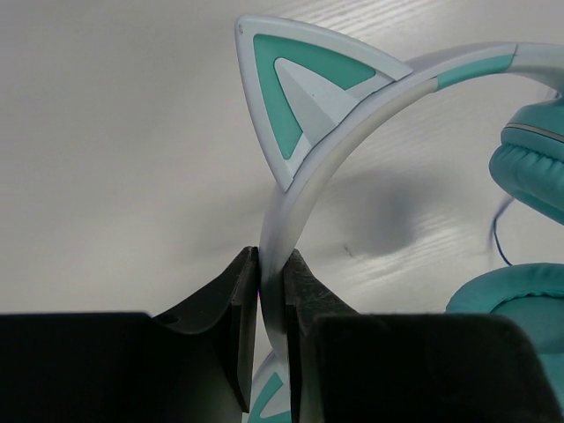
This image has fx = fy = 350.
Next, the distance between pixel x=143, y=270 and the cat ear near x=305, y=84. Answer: About 234 mm.
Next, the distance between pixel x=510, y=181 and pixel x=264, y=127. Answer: About 100 mm.
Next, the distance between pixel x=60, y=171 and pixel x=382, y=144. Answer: About 253 mm.
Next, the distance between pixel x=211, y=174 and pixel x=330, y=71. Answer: About 183 mm.
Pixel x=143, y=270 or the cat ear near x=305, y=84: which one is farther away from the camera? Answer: Pixel x=143, y=270.
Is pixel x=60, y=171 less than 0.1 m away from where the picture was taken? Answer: No.
